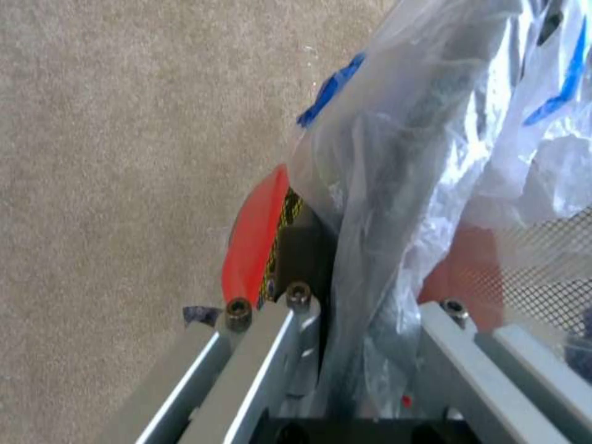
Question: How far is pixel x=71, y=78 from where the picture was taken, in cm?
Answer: Approximately 38.4 centimetres.

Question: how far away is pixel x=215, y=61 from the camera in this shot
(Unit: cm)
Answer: Roughly 46.9 centimetres.

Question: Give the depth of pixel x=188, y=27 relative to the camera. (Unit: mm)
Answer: 456 millimetres.

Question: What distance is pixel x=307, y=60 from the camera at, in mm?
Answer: Maybe 545 millimetres.

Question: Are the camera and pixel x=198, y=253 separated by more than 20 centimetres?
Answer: yes

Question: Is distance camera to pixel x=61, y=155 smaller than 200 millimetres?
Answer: no

